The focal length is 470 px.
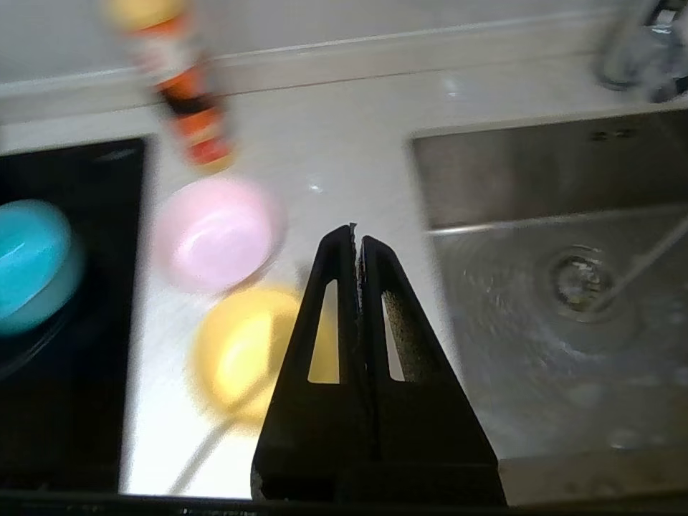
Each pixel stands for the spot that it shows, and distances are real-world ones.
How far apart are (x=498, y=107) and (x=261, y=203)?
311mm

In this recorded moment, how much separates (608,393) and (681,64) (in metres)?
0.376

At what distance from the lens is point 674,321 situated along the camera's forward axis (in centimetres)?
64.3

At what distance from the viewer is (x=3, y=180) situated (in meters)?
0.542

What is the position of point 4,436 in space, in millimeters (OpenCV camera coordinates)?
(-301, 158, 388)

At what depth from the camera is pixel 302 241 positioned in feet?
1.618

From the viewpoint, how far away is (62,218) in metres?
0.505

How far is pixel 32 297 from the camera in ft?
1.321

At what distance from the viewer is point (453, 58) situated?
2.024ft

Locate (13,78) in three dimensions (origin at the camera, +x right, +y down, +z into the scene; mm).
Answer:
(-427, -233, 574)

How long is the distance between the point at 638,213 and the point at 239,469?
665 millimetres

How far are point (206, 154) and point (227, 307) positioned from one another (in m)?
0.190

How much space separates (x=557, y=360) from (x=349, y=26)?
0.497 meters

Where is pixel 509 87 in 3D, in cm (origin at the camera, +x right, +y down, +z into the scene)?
(20.2, -20.9, 59.3)

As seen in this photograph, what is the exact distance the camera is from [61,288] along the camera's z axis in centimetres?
42.9

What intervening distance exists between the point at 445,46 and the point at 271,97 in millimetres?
230

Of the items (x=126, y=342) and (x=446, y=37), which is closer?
(x=126, y=342)

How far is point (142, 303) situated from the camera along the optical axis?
0.447 meters

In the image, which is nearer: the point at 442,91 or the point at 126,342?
the point at 126,342

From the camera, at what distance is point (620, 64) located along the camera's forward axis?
1.889ft
